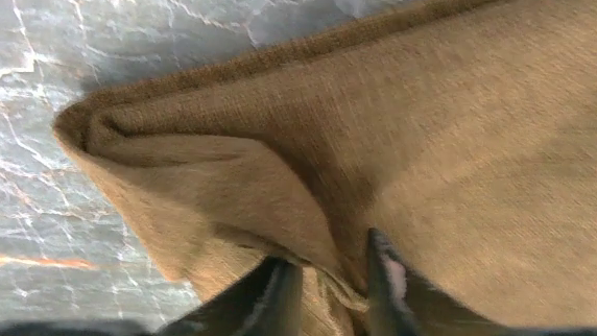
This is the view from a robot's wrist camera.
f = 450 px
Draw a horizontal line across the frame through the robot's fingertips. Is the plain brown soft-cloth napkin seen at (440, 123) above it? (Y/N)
Y
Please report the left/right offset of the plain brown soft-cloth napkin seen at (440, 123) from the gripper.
right: 1.3 in
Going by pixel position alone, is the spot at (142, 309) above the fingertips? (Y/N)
N
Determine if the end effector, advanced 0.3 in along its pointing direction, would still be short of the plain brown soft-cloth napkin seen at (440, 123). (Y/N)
Y
